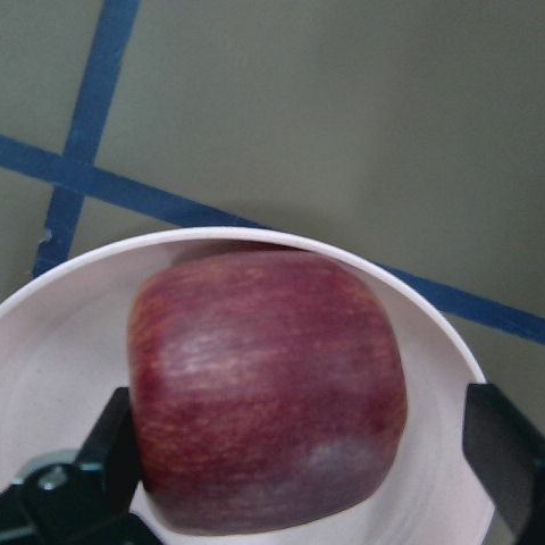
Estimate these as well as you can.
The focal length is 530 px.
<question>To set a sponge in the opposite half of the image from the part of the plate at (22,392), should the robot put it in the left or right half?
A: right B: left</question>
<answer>A</answer>
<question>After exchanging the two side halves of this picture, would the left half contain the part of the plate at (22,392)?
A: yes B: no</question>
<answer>B</answer>
